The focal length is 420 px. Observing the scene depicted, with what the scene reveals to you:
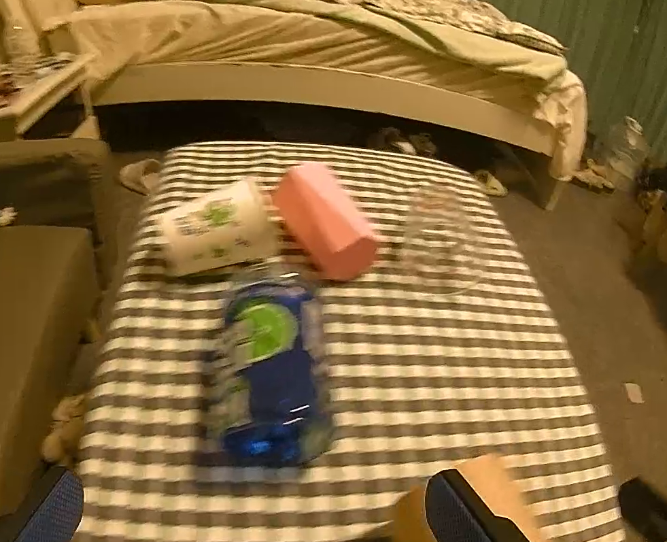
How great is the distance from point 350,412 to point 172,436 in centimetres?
11.8

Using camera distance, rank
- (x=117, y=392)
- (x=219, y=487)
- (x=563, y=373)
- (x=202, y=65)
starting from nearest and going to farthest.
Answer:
(x=219, y=487)
(x=117, y=392)
(x=563, y=373)
(x=202, y=65)

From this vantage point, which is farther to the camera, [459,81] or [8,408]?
[459,81]

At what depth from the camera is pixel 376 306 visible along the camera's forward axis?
1.124ft

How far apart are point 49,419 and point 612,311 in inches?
65.96

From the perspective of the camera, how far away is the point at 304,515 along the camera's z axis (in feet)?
0.697

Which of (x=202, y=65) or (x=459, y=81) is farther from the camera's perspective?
(x=459, y=81)

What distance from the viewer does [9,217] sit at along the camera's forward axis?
0.642 metres

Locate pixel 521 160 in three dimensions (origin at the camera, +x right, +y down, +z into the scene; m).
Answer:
(0.916, -0.560, 1.834)

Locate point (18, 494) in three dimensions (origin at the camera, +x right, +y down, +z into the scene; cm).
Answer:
(-41.9, 28.9, 38.4)

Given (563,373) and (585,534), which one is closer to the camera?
(585,534)

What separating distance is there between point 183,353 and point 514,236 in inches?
56.21

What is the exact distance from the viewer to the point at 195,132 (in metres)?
1.590

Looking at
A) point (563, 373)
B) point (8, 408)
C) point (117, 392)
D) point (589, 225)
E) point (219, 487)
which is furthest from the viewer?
point (589, 225)

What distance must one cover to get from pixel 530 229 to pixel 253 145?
134.0cm

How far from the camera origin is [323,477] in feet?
0.762

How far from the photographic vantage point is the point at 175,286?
0.319 m

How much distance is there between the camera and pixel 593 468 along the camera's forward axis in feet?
0.877

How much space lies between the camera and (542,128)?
1419mm

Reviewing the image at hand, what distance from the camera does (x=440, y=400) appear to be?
0.289 meters

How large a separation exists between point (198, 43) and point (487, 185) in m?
1.189

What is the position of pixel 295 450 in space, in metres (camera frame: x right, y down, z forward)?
(-0.020, 0.103, 0.224)

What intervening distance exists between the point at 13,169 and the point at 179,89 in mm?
773
